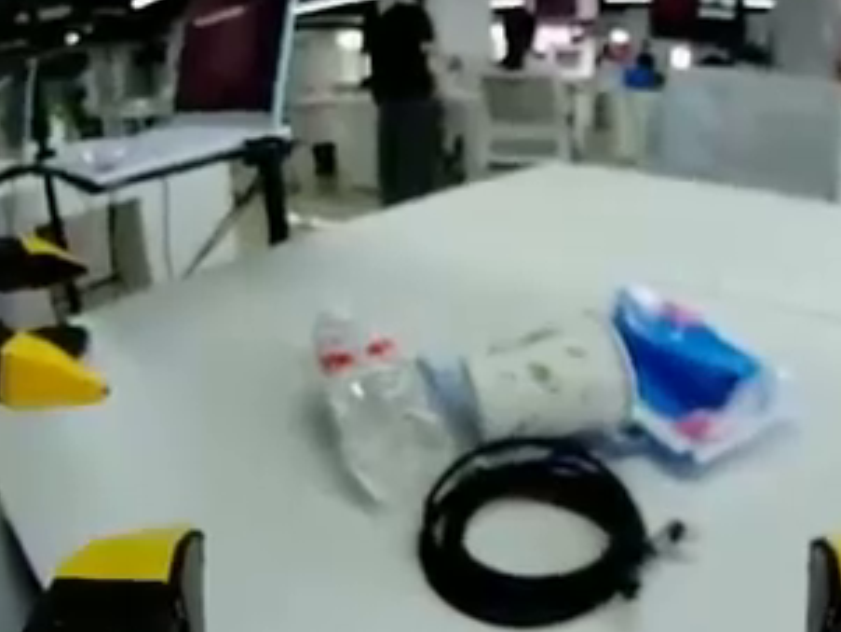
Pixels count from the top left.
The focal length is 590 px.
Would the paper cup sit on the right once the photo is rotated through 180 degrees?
no

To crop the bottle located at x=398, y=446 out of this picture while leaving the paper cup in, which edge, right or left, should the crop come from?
left

